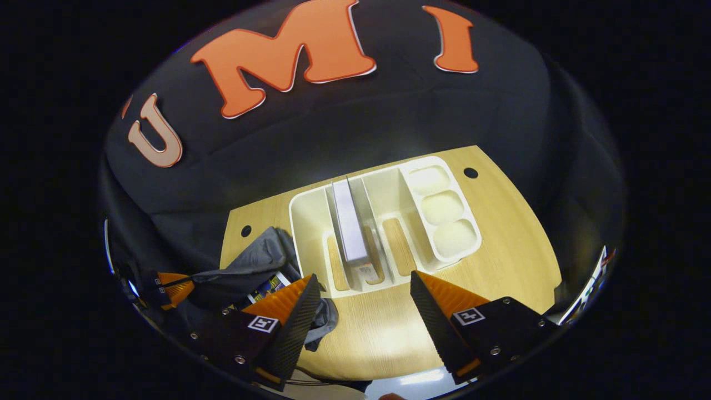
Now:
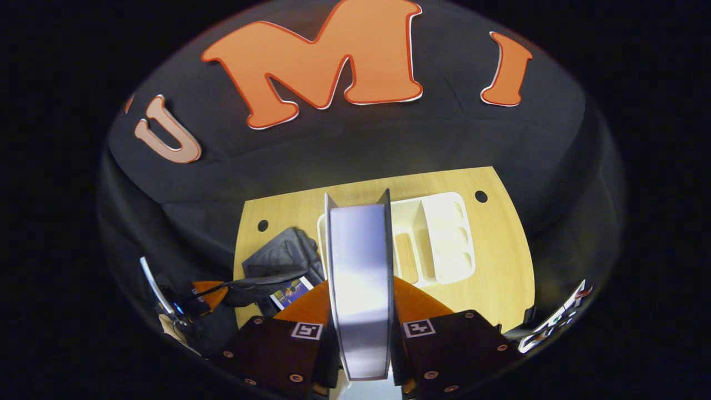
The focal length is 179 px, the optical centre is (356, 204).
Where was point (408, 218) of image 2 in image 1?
[392, 199]
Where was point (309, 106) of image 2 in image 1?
[274, 90]
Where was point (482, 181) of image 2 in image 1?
[469, 159]
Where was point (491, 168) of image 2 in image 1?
[475, 146]
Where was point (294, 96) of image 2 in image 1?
[260, 83]
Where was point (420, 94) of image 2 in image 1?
[374, 67]
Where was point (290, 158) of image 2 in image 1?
[264, 150]
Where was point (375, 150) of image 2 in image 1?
[346, 134]
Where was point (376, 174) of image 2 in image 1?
[356, 165]
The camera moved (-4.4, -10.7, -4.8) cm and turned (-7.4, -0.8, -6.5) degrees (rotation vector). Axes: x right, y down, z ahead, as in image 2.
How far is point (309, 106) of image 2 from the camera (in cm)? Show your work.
Match in image 1: (274, 90)
Lens distortion: too large to triangulate
Estimated depth: about 28.1 cm
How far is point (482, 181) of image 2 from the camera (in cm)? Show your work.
Match in image 1: (469, 159)
Lens distortion: too large to triangulate
Estimated depth: about 58.9 cm
